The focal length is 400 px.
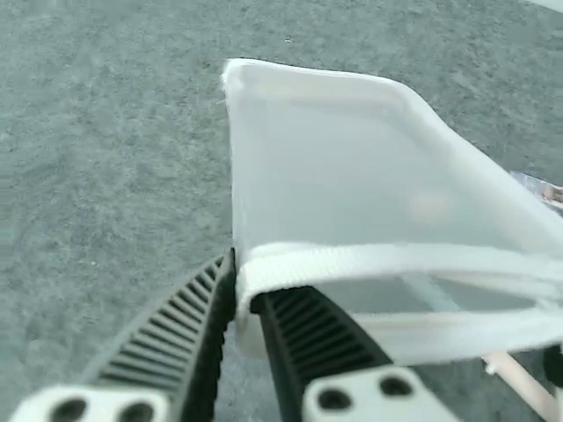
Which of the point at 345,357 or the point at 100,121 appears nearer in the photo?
the point at 345,357

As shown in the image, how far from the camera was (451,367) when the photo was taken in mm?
202

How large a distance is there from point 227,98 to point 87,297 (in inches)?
5.84

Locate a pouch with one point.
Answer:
(352,158)

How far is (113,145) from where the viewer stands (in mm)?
247

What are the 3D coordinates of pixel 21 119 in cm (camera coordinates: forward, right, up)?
(25.0, -16.3, 5.9)

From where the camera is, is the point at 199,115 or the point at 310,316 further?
the point at 199,115

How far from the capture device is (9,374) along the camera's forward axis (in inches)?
7.48

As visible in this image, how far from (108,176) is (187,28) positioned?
132 millimetres

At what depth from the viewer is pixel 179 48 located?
285 mm

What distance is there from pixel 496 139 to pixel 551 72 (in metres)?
0.084

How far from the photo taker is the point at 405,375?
0.248 ft

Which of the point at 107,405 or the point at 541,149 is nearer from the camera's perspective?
the point at 107,405

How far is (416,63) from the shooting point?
0.963ft

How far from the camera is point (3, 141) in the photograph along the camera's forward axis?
24.2 centimetres

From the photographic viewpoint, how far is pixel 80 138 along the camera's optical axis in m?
0.247

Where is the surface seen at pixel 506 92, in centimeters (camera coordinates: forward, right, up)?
(28.7, 16.2, 8.7)

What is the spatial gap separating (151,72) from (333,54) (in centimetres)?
13.1
